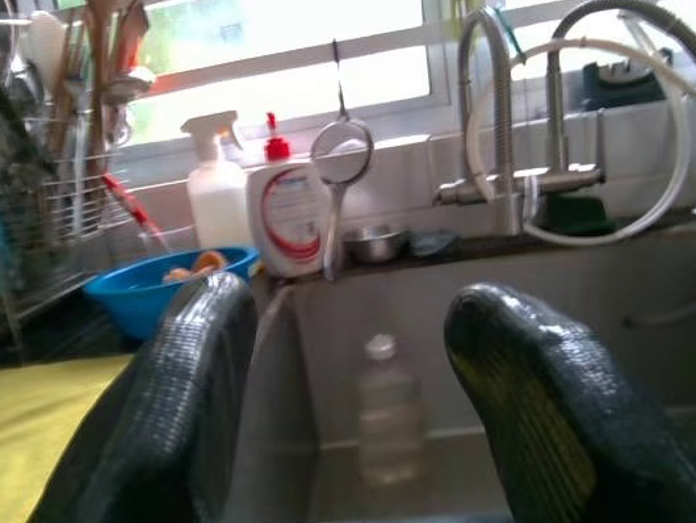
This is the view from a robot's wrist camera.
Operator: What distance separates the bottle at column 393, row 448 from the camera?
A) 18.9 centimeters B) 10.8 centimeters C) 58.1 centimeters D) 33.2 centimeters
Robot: C
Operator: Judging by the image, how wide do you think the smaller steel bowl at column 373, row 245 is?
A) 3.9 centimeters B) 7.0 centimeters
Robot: B
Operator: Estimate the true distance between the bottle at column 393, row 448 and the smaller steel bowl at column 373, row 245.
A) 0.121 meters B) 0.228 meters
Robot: B
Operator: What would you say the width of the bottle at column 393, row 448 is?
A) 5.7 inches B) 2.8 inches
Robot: B
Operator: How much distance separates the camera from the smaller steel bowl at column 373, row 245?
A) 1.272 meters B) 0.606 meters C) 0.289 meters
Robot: B
